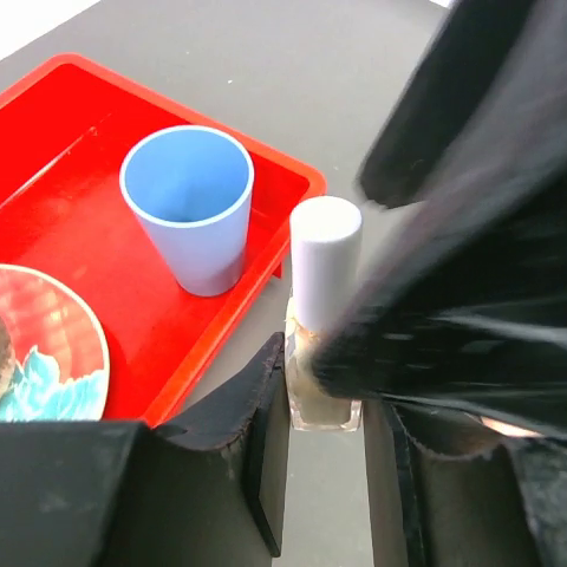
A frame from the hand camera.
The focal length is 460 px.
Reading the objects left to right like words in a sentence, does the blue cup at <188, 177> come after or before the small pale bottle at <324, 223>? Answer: before
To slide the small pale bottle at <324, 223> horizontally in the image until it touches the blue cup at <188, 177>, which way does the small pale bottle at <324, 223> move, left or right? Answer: left
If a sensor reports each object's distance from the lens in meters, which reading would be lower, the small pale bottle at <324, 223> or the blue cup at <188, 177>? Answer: the small pale bottle
